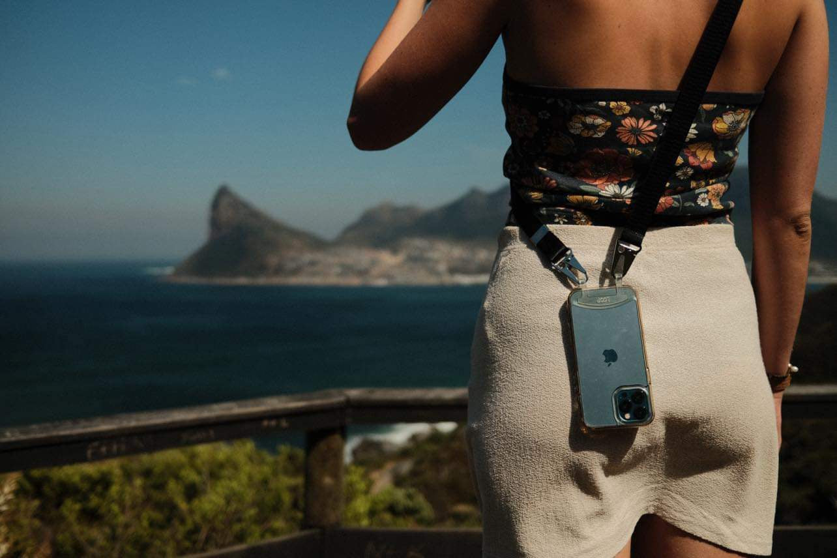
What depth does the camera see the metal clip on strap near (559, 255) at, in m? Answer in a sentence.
The distance from the camera to the metal clip on strap near (559, 255) is 1.26 meters.
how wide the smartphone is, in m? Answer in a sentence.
The smartphone measures 0.07 meters across.
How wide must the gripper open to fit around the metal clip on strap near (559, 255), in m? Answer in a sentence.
The metal clip on strap near (559, 255) is roughly 0.03 meters across.
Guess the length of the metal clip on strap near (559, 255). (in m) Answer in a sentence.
The longest visible dimension of the metal clip on strap near (559, 255) is 0.08 meters.
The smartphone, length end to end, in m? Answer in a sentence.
At full length, the smartphone measures close to 0.15 meters.
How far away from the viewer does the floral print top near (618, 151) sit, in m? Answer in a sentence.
The distance from the camera to the floral print top near (618, 151) is 1.28 meters.
